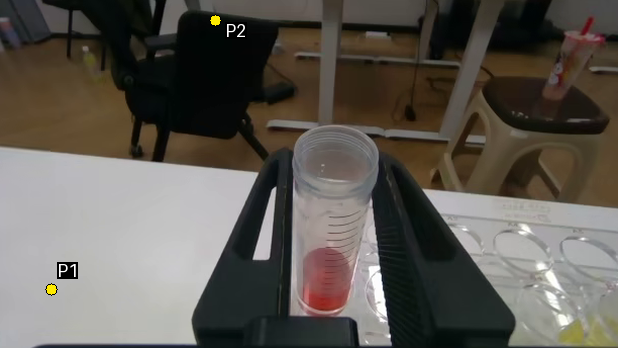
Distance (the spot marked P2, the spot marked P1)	0.68 m
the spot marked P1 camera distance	0.24 m
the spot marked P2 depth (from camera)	0.75 m
